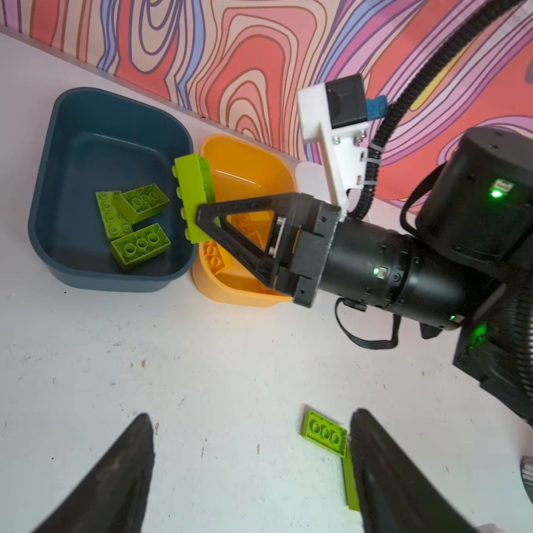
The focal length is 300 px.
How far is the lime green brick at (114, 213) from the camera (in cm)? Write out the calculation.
Physical size: about 6.1 cm
Edge pixels: (108, 191), (120, 236)
Size in the image = sqrt((120 - 108)^2 + (236 - 191)^2) = 47 px
Depth = focal length * physical size / size in the image = 300 * 6.1 / 47 = 38.9 cm
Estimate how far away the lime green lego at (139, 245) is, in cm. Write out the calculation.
Physical size: about 7.0 cm
Edge pixels: (114, 258), (165, 233)
Size in the image = sqrt((165 - 114)^2 + (258 - 233)^2) = 57 px
Depth = focal length * physical size / size in the image = 300 * 7.0 / 57 = 36.8 cm
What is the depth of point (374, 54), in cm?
50.5
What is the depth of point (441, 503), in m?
0.061
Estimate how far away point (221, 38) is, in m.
0.480
